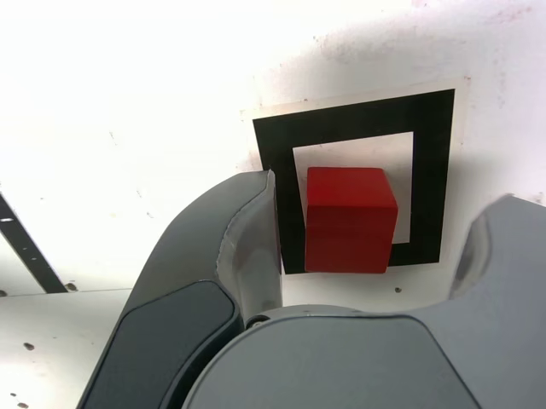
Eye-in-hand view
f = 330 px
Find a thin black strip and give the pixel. (x=21, y=243)
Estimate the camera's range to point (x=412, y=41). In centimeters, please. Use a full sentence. From the lens, point (x=412, y=41) is about 14.5cm away.
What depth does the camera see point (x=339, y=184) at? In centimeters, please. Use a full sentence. The distance between the camera and point (x=339, y=184) comes out to 16.1cm.
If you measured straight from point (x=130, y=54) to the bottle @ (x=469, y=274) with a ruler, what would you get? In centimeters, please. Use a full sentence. There isn't a bottle in this view.
